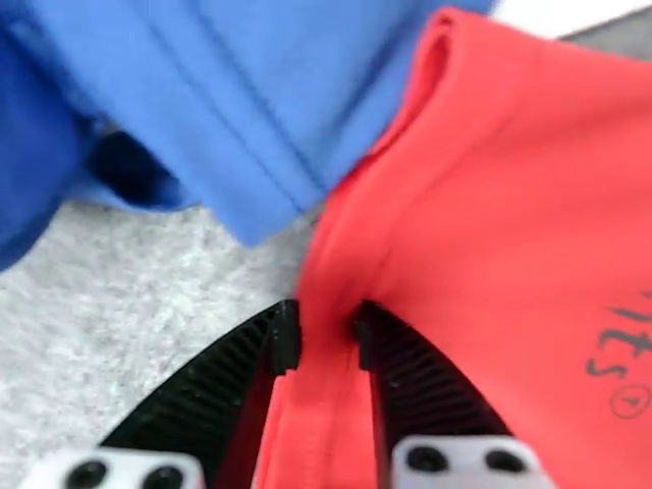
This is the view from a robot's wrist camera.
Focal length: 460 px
Q1. how about the point at (415, 95), is it farther than 0.2 m from the camera
A1. no

Q2. Could you estimate how far the point at (227, 113) is from the camera? In m, please. Digits only.
A2. 0.071

Q3. How far into the scene is the point at (141, 470), counting from the camera? In m, please. Digits only.
A3. 0.070

Q4. Where along the depth axis is the point at (153, 203), counting from the camera? In m, please. Digits only.
A4. 0.101

Q5. I want the one farther from the camera, the point at (341, 229) or the point at (262, 121).
A5. point at (341, 229)

Q6. How much distance separates the camera from the point at (547, 132)? In m, please. Digits only.
A6. 0.097

Q7. The point at (341, 229) to the point at (227, 113), how far? In m, please. Digits only.
A7. 0.039

